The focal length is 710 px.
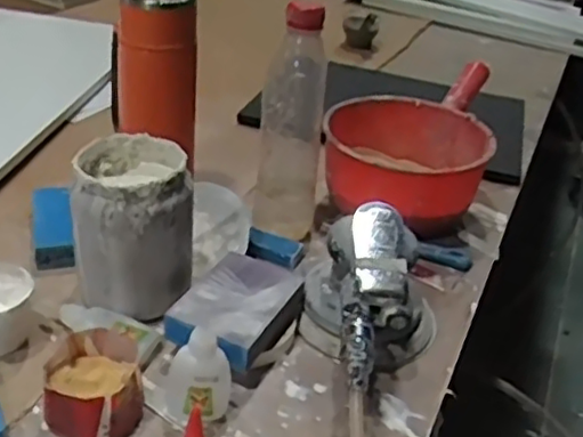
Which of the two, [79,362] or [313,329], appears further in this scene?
[313,329]

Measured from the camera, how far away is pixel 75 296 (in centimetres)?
56.9

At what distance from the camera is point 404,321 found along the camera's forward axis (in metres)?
0.51

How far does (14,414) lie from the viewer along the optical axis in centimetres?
47.3

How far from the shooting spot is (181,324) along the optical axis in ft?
1.70

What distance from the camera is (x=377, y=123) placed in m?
0.80

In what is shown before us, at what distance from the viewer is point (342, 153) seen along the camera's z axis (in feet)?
2.23

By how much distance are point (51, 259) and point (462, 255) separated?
1.249 ft

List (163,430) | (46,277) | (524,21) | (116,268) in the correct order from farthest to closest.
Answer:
(524,21) > (46,277) > (116,268) > (163,430)

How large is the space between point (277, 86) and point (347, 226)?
157 mm

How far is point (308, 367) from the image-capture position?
1.795 feet

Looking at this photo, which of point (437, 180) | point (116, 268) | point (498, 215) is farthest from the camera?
point (498, 215)

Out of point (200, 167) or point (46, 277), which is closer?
point (46, 277)

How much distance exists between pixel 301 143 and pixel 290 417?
262 millimetres

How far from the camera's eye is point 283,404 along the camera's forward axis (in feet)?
1.68

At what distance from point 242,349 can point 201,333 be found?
0.05 m

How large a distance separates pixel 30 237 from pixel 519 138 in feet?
2.04

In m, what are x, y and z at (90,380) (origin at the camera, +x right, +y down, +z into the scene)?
(-0.135, 0.109, 0.473)

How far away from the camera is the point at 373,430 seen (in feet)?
1.64

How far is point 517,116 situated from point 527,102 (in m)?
0.06

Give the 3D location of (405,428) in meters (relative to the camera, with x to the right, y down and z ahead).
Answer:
(0.080, 0.147, 0.505)

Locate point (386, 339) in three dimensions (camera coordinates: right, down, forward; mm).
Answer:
(73, 93, 555)

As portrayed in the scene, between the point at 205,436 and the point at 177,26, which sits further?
the point at 177,26
